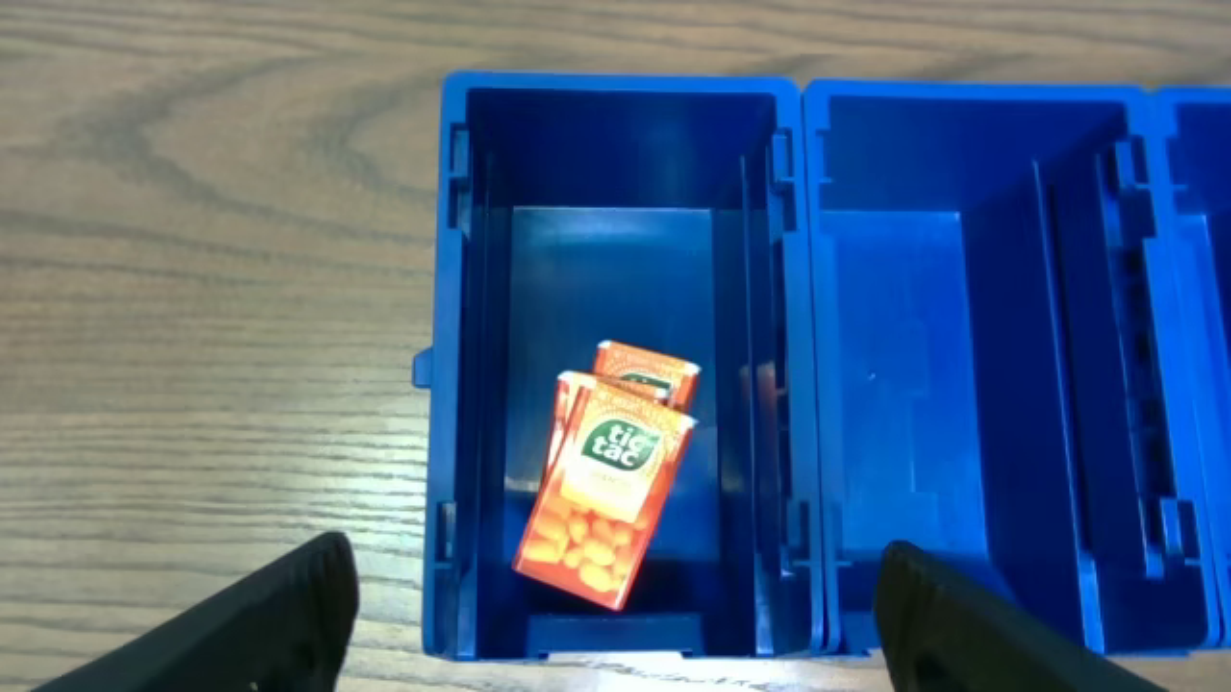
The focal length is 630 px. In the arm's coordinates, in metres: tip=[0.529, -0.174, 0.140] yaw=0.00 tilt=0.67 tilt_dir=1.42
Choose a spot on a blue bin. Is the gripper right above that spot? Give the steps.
Blue bin: pixel (908, 248)
Where the gripper would land: (584, 524)
Error right in the picture ≈ 0.127 m
Error up in the picture ≈ 0.106 m
Picture right, in the arm's axes = (cos(yaw), sin(yaw)) = (cos(0.00), sin(0.00)) = (1.000, 0.000)
Picture up, in the arm's axes = (-sin(yaw), cos(yaw)) = (0.000, 1.000)
Move = error right × picture right + error up × picture up = 0.127 × (1.000, 0.000) + 0.106 × (0.000, 1.000) = (0.127, 0.106) m
Goal = tip + move = (0.529, -0.174) + (0.127, 0.106) = (0.656, -0.068) m
Distance to move = √(0.127² + 0.106²) = 0.165 m
Lined up (within 0.02 m)? 0.165 ≥ 0.02, so no
